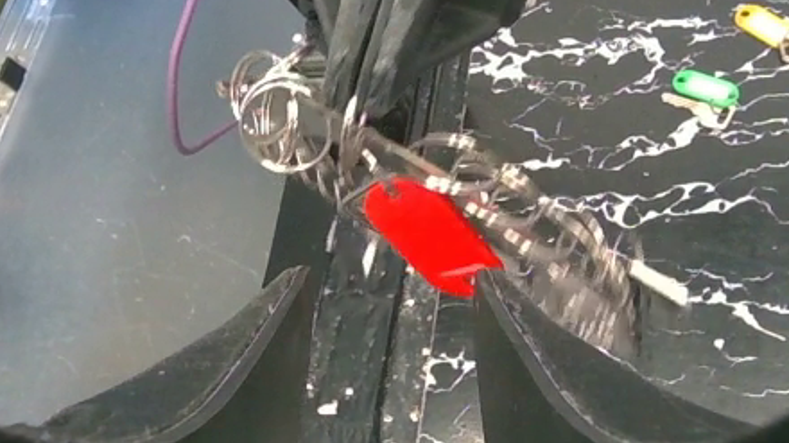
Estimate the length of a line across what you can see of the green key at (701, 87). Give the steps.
True span ≈ 4.9 cm
Endpoints: (673, 78), (737, 99)
Span in pixels = √((737 - 673)² + (99 - 78)²) = 67 px
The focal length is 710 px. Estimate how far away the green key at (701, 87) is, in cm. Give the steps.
Depth = focal length · true span / span in pixels = 710 · 4.9 / 67 = 51.9 cm
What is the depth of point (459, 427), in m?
0.490
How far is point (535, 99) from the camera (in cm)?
57.9
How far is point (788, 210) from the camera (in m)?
0.479
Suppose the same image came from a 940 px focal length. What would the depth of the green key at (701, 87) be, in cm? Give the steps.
Depth = focal length · true span / span in pixels = 940 · 4.9 / 67 = 68.7 cm
